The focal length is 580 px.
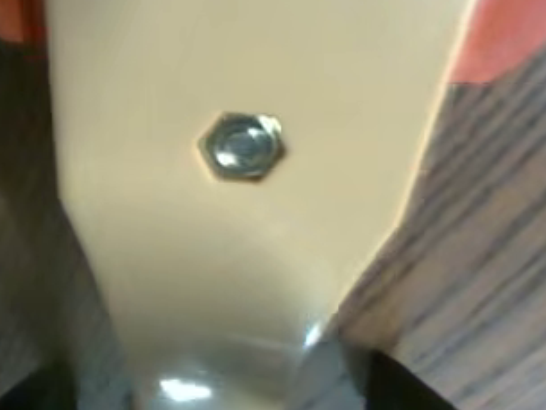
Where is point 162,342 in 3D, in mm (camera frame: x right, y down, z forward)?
(-14, 18, 74)

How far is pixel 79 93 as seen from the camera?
1.92 inches

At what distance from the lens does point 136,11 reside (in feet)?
0.146

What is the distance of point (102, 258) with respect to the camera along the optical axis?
0.202ft

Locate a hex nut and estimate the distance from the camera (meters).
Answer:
[242,147], 0.053 meters

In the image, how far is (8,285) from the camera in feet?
0.272

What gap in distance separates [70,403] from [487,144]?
71 mm

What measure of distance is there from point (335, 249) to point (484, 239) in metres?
0.030

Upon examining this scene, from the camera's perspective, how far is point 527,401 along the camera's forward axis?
0.346ft

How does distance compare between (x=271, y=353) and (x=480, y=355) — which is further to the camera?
(x=480, y=355)

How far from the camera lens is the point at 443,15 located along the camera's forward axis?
47 millimetres

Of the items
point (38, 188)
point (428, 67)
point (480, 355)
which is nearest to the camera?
point (428, 67)

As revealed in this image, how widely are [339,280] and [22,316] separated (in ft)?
0.167

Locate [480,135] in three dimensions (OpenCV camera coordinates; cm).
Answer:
(2.5, -0.9, 7.3)

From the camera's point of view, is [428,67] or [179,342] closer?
[428,67]

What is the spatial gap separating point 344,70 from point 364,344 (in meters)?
0.057

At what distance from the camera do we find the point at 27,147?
69mm

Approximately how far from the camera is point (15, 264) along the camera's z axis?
80 millimetres
